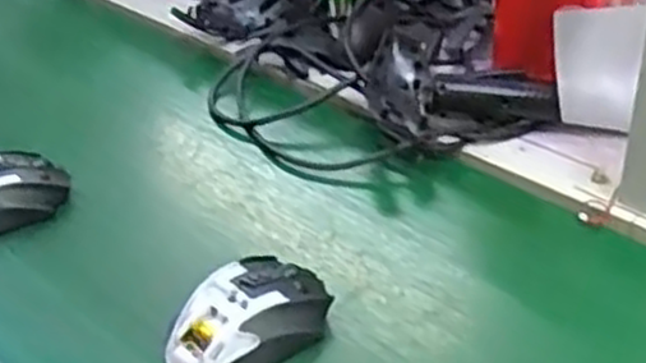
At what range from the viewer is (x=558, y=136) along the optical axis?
0.811 meters

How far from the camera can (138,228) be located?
2.409 feet

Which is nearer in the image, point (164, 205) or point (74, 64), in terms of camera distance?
point (164, 205)

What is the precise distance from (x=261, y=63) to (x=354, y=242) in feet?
0.902

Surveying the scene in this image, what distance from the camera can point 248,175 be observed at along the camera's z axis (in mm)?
781

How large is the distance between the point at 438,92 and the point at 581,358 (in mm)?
252

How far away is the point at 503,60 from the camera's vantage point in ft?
2.814

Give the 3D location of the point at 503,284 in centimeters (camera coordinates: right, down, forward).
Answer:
(15.1, 8.6, 81.0)

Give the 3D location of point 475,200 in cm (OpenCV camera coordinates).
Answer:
(12.7, 1.5, 80.1)

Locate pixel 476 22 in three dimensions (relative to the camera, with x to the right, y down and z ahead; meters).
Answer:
(0.155, -0.161, 0.954)

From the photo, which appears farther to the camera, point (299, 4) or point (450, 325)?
point (299, 4)

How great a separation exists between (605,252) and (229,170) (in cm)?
32.0

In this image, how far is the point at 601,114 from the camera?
797 mm

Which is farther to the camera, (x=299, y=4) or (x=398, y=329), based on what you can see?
(x=299, y=4)

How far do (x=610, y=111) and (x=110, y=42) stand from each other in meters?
0.568

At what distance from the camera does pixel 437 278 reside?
669 millimetres

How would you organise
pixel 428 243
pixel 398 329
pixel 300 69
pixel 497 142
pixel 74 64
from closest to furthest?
pixel 398 329
pixel 428 243
pixel 497 142
pixel 300 69
pixel 74 64

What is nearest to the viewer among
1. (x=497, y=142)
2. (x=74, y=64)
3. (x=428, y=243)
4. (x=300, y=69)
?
(x=428, y=243)

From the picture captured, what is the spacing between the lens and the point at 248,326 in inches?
23.26

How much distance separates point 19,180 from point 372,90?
307 millimetres

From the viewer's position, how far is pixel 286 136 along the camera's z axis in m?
0.833

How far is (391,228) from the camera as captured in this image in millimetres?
718

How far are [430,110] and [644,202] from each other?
0.190 meters
